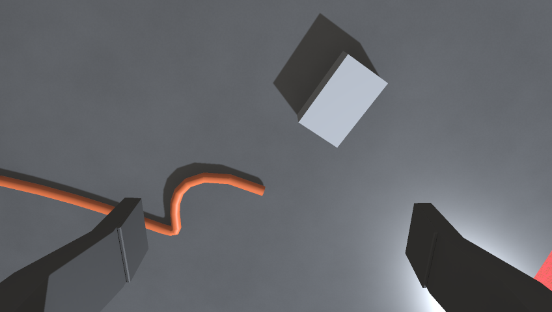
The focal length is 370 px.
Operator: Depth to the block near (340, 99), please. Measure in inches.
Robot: 7.5 in.
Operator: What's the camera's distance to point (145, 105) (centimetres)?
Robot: 20.6 cm.
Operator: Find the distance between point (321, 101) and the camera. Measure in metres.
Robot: 0.191 m.
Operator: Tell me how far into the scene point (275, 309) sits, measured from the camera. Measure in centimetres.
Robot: 26.4 cm.
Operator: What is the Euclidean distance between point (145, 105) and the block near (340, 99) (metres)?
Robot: 0.108 m.
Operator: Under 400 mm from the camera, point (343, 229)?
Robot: Yes.
